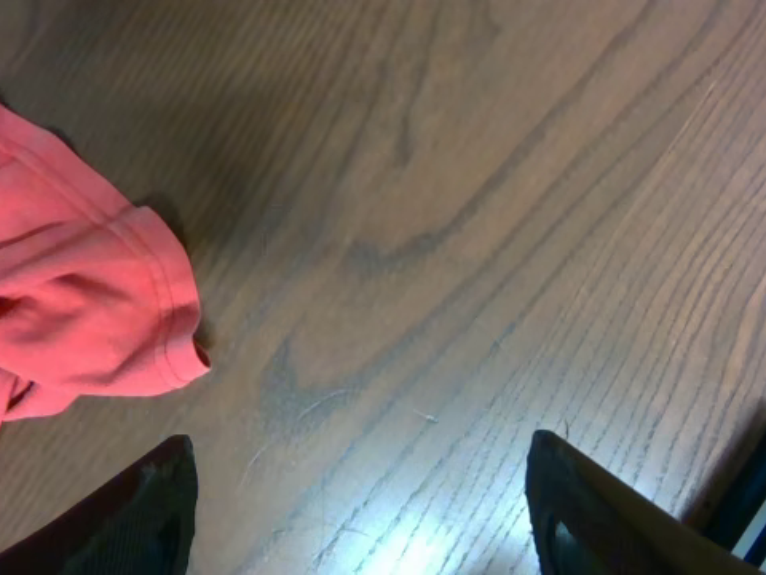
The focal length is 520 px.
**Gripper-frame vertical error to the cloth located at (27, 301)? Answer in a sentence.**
The gripper should go 2.8 centimeters down.

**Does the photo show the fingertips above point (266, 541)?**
Yes.

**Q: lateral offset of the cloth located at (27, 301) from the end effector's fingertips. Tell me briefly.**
From here, 14.4 centimeters left.

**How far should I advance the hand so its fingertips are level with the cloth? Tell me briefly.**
12.7 centimeters.

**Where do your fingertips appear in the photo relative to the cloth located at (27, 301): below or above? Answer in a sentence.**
In the photo, the fingertips are below the cloth located at (27, 301).

